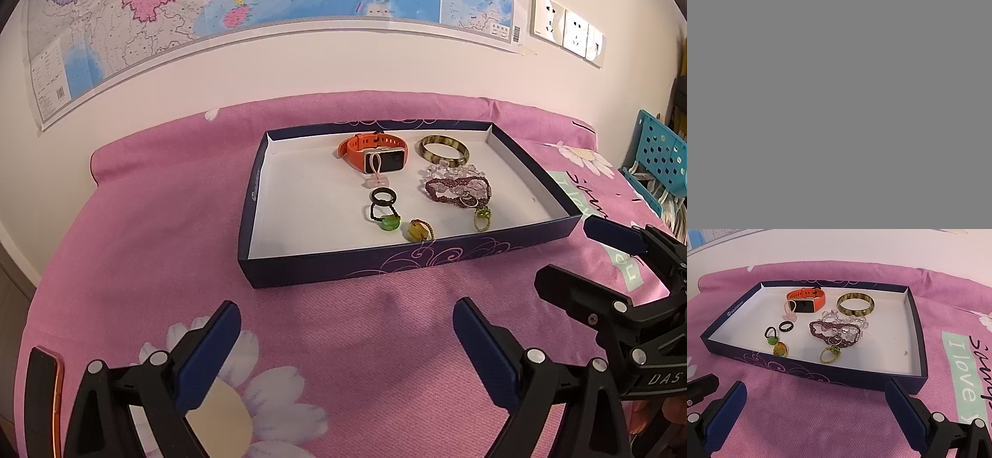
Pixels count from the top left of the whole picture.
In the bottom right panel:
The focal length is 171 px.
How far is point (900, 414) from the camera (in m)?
0.08
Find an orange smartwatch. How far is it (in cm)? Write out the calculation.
Pixel: (806, 301)
Edges: (787, 300), (825, 300)
Size in pixels = 825 - 787 = 38 px
Actual size ≈ 6.2 cm
Depth = focal length · actual size / size in pixels = 171 · 6.2 / 38 = 27.9 cm
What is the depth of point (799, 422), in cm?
14.4
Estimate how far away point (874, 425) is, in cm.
13.1
